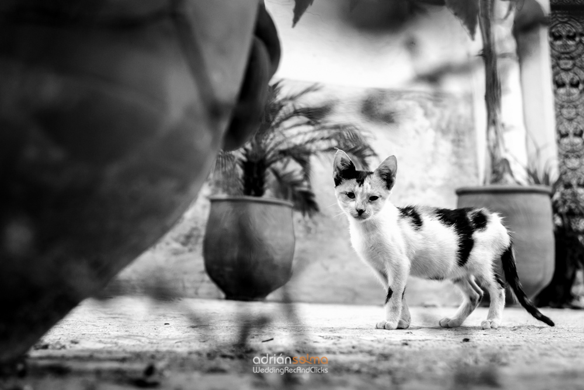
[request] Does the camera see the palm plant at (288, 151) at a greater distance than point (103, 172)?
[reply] Yes
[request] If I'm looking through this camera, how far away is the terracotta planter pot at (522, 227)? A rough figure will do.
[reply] It's about 280 centimetres away.
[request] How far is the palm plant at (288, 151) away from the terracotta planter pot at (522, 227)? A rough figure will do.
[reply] Around 93 centimetres.
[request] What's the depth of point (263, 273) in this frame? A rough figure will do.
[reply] I'd estimate 288 centimetres.
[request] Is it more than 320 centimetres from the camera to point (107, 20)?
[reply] No
